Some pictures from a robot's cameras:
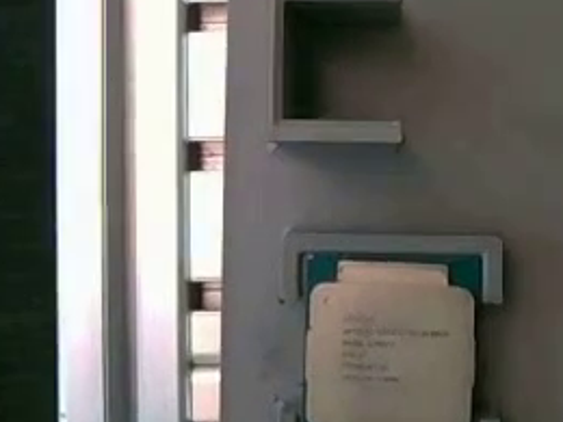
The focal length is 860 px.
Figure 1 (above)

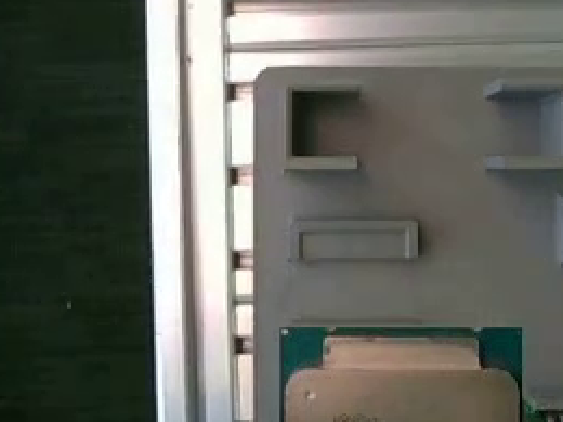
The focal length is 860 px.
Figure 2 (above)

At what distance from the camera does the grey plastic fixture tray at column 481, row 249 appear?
15.7 in
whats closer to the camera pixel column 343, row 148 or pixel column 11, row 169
Pixel column 343, row 148
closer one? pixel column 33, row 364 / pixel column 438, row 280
Pixel column 438, row 280
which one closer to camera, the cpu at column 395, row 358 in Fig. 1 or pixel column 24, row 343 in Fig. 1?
The cpu at column 395, row 358 in Fig. 1
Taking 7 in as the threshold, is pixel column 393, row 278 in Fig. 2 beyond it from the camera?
Yes
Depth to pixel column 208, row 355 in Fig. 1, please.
9.9 in
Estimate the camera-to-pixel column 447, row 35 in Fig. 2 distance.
15.7 in
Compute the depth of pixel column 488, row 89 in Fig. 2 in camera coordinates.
14.9 in
